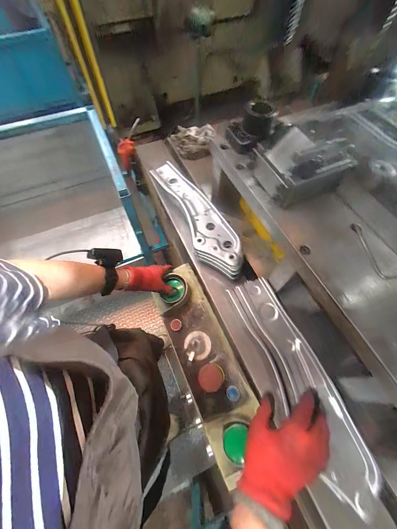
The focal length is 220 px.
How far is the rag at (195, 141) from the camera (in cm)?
87.4
